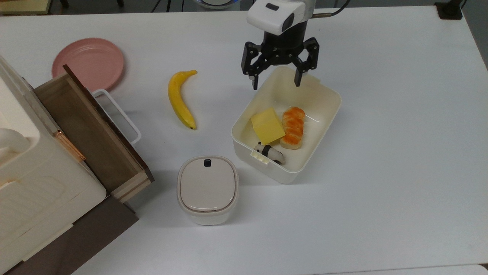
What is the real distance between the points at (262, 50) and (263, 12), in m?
0.11
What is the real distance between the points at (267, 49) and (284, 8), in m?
0.11
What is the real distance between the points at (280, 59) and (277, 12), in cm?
13.8
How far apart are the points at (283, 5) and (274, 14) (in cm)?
2.3
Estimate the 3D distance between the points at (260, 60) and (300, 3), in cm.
15.6
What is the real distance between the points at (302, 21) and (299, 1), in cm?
6.0
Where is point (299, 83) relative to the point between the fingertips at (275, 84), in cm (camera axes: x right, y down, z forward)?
4.8, -0.2, -0.6
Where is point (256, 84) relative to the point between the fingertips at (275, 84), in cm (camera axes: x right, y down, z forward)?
-4.3, 0.2, -2.6
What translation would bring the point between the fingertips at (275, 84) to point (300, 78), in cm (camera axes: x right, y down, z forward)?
4.9, -1.1, -1.6
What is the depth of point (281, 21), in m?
0.52
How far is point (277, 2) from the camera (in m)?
0.54
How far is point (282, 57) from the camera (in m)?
0.66
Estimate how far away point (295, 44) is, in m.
0.61
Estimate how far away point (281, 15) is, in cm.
52.6
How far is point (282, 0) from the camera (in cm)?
53.7
